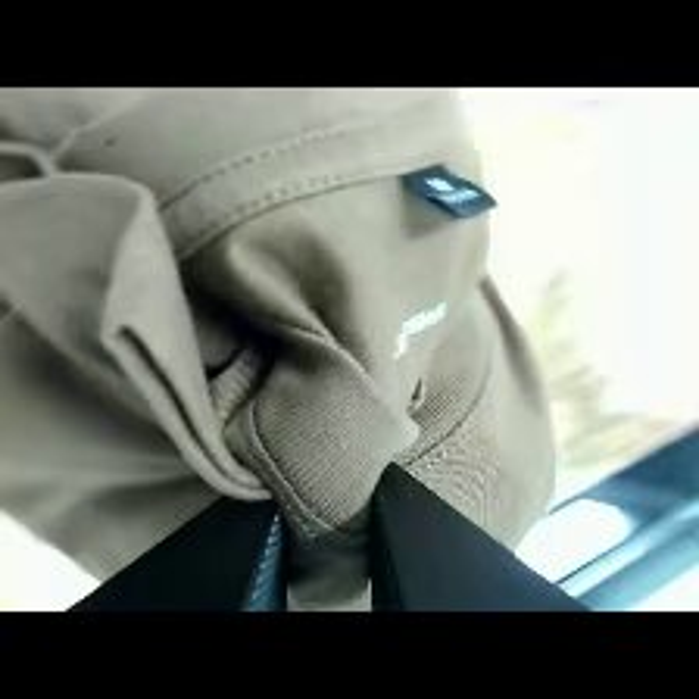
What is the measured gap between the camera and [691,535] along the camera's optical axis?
0.41m

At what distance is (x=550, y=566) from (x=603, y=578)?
1.29 inches

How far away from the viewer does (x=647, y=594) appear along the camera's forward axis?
0.40 metres

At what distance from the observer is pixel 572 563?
1.293 ft

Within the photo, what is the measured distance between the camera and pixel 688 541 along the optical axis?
406 mm

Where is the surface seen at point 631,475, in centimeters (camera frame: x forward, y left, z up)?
(39.4, -16.1, -6.0)

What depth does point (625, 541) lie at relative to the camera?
0.40 m

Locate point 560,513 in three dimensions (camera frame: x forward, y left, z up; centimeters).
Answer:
(38.1, -11.9, -7.7)

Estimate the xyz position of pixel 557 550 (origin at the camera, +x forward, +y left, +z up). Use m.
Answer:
(0.388, -0.120, -0.098)

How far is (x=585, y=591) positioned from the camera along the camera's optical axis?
0.39 metres

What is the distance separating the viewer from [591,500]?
387 mm

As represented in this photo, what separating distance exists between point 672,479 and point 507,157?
0.21 meters

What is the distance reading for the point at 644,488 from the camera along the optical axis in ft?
1.31

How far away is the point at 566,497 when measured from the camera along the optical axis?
1.240 ft
